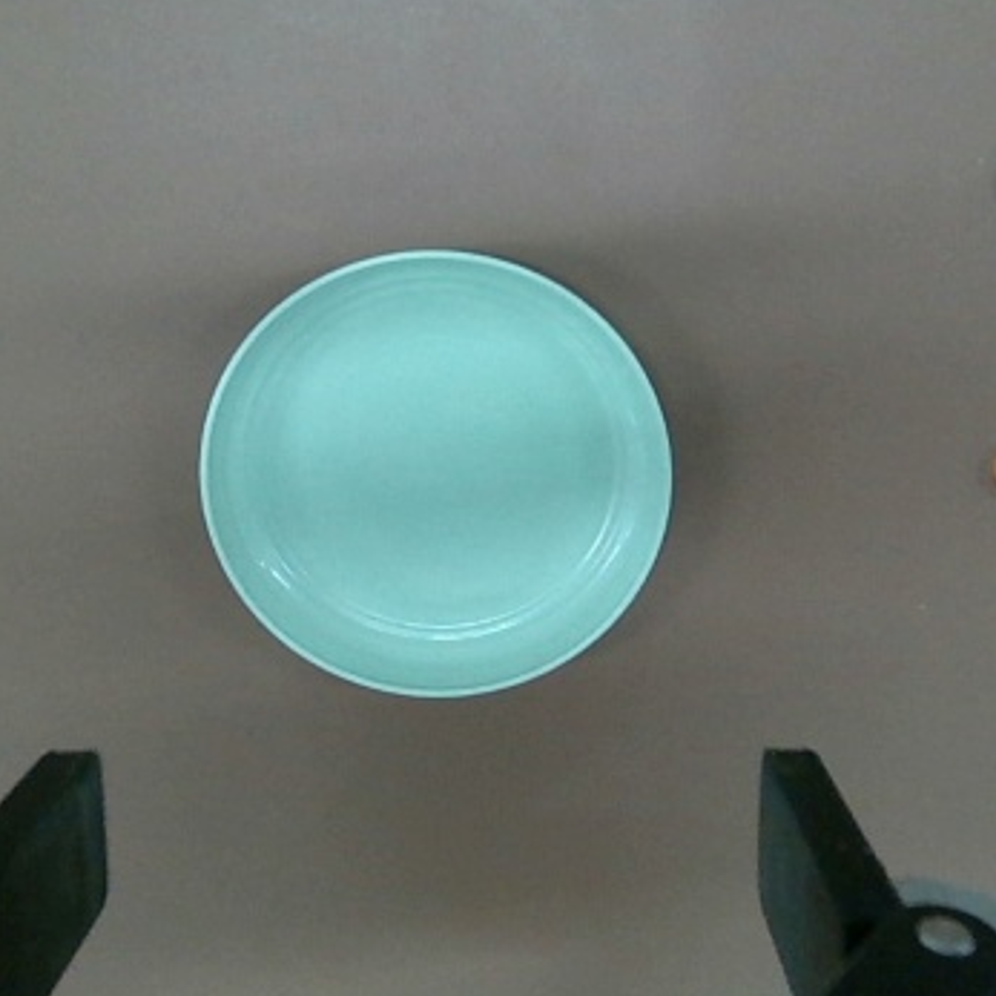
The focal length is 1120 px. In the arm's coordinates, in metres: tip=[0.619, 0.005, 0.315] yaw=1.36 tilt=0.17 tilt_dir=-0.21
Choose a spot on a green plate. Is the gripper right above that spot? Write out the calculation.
Green plate: at (434, 440)
Where the gripper would land: (478, 313)
Error right in the image ≈ -0.021 m
Error up in the image ≈ -0.056 m
Image right, in the arm's axes = (cos(yaw), sin(yaw)) = (cos(1.36), sin(1.36)) = (0.209, 0.978)
Image up, in the arm's axes = (-sin(yaw), cos(yaw)) = (-0.978, 0.209)
Move = error right × image right + error up × image up = -0.021 × (0.209, 0.978) + (-0.056) × (-0.978, 0.209) = (0.050, -0.032) m
New position = tip + move = (0.619, 0.005) + (0.050, -0.032) = (0.669, -0.027) m
Distance to move = √(0.050² + (-0.032)²) = 0.059 m
Lined up (within 0.02 m)? 0.059 ≥ 0.02, so no
